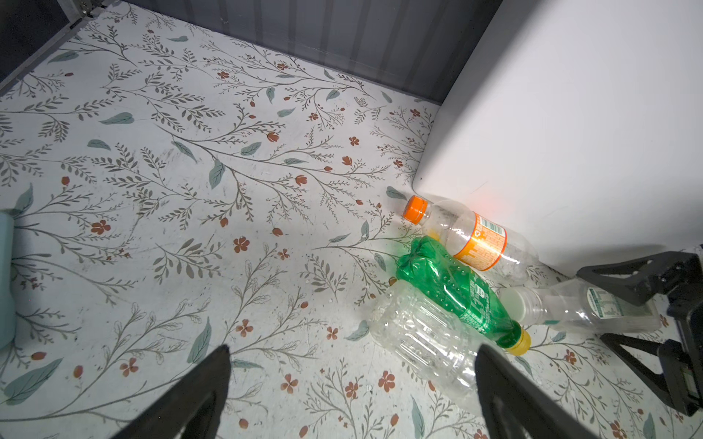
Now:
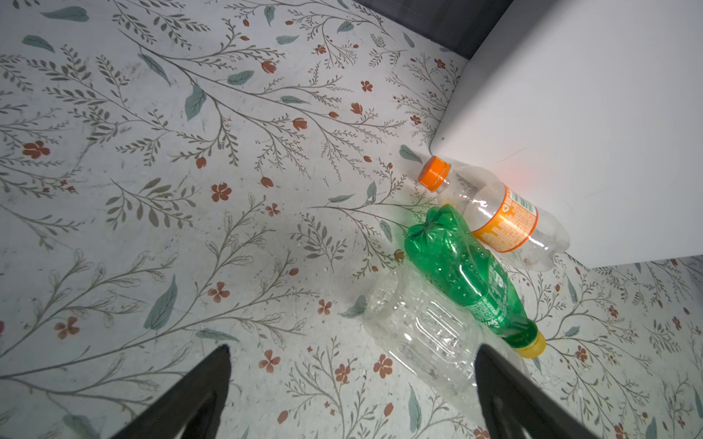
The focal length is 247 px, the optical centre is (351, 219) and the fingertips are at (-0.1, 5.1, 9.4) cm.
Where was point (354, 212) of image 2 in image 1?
[351, 248]
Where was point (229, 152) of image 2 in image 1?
[246, 210]
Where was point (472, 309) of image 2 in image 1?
[461, 320]
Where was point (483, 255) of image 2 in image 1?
[464, 272]
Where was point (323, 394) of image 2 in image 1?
[336, 409]
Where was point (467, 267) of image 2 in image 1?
[450, 286]
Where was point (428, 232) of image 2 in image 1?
[413, 262]
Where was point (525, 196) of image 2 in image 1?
[495, 220]
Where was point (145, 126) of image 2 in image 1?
[179, 198]
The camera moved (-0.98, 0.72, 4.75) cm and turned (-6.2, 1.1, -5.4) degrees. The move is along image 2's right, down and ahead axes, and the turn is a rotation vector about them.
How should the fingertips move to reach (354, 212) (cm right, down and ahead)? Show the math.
Match in image 1: (351, 248)
Lens distortion: small
Corrected for the turn = (351, 248) rotated by (6.2, -1.1, 5.4) degrees = (345, 221)
Shift in x = 345 − 354 = -9 px, too small to triangulate
Depth ≈ 24.8 cm
Right of the camera = (x − centre x) × depth ÷ focal length = (354 − 351) × 24.8 ÷ 247 = 0.3 cm
Down from the camera = (y − centre y) × depth ÷ focal length = (212 − 219) × 24.8 ÷ 247 = -0.7 cm
From the fingertips = (right, down, depth) − fingertips = (0.3, -0.7, 24.8) − (-0.1, 5.1, 9.4) = (0.4, -5.8, 15.4) cm
Is that point where the fingertips would close? no
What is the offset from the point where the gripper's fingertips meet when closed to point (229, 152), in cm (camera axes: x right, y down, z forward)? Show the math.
Match in image 1: (246, 210)
Lens distortion: small, but non-square pixels can throw off triangulation
Depth ≈ 22.8 cm
Right of the camera ≈ -11.3 cm
Down from the camera ≈ -5.8 cm
From the fingertips = (right, down, depth) − fingertips = (-11.3, -5.8, 22.8) − (-0.1, 5.1, 9.4) = (-11.2, -10.9, 13.4) cm
Is that point where the fingertips would close? no
